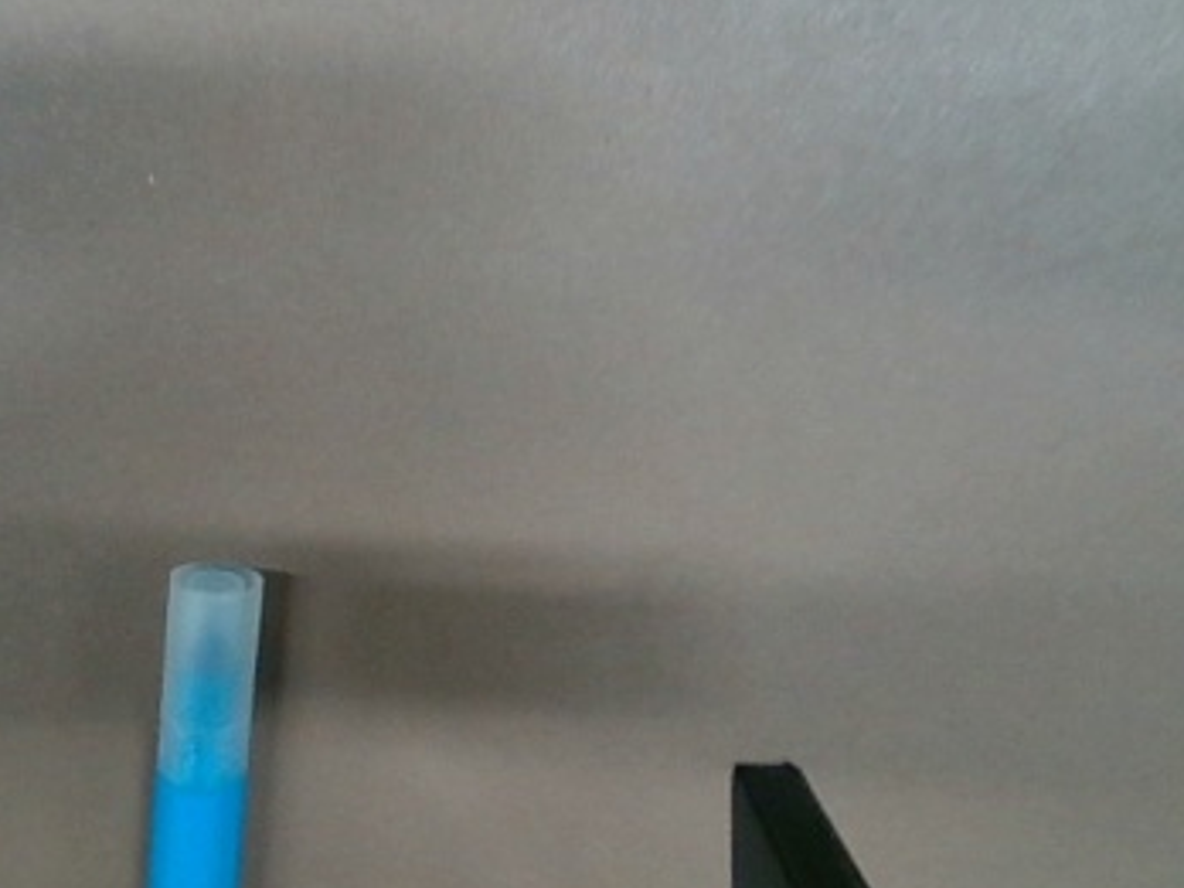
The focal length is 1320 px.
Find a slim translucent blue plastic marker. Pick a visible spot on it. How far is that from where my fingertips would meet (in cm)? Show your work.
Where the fingertips would meet: at (346, 791), depth ≈ 16.4 cm
Slim translucent blue plastic marker: at (195, 865), depth ≈ 22.0 cm
Forward = object depth − fingertip depth = 22.0 − 16.4 = 5.6 cm
Right of the fingertips ≈ -2.9 cm
Down from the fingertips ≈ 3.3 cm
Total distance = √(forward² + right² + down²) = √(5.6² + (-2.9)² + 3.3²) = 7.1 cm
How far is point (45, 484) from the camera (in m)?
0.22
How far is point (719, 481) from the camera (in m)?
0.22
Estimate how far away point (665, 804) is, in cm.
22.7
